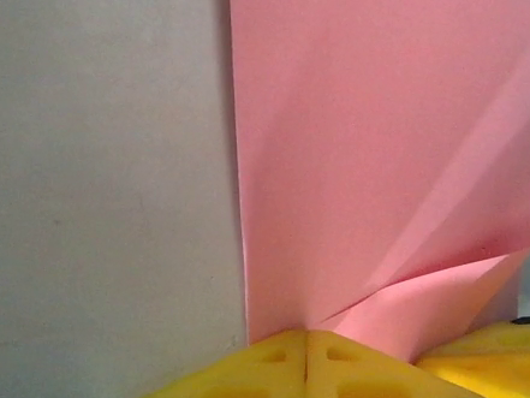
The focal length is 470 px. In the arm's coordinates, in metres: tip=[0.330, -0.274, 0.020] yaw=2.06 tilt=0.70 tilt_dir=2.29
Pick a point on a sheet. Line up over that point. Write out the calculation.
Sheet: at (394, 108)
Spot straight below the gripper: (302, 352)
Error right in the image ~ 0.021 m
Error up in the image ~ 0.046 m
Image right, in the arm's axes = (cos(yaw), sin(yaw)) = (cos(2.06), sin(2.06)) = (-0.470, 0.883)
Image up, in the arm's axes = (-sin(yaw), cos(yaw)) = (-0.883, -0.470)
Move = error right * image right + error up * image up = 0.021 * (-0.470, 0.883) + 0.046 * (-0.883, -0.470) = (-0.050, -0.003) m
Goal = tip + move = (0.330, -0.274) + (-0.050, -0.003) = (0.280, -0.277) m
Distance to move = sqrt((-0.050)**2 + (-0.003)**2) = 0.050 m
Already lined up (within 0.02 m)? 0.050 >= 0.02, so no
